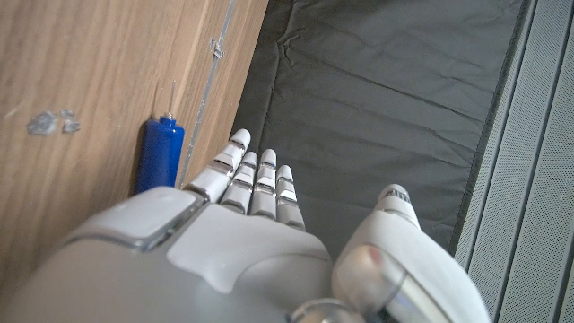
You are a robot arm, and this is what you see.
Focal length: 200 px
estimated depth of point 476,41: 26.9 in.
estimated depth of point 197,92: 11.5 in.
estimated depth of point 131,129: 7.1 in.
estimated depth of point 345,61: 24.6 in.
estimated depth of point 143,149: 7.7 in.
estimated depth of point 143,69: 6.9 in.
